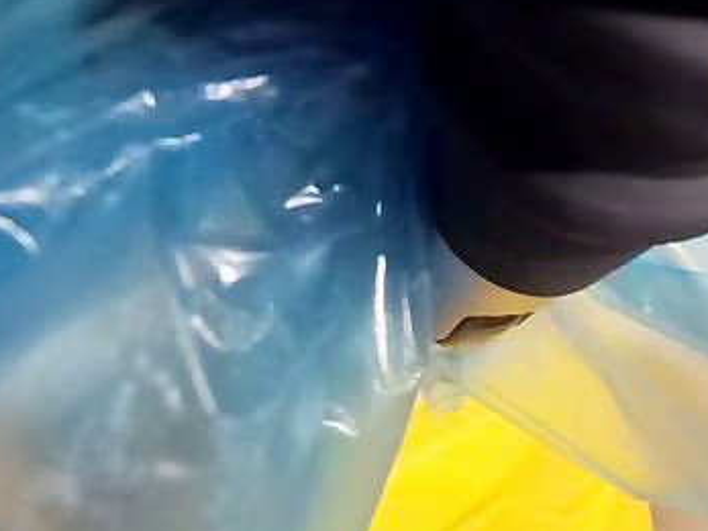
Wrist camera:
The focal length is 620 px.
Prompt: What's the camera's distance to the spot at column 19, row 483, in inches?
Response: It's about 4.4 in away.

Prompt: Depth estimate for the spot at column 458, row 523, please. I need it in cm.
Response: Estimated at 28.7 cm.

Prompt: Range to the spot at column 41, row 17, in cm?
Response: Roughly 11.1 cm.

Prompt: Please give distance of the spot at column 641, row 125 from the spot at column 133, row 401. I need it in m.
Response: Roughly 0.091 m in a straight line.

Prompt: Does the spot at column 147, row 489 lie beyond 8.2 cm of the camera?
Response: yes

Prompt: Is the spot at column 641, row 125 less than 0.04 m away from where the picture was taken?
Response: no

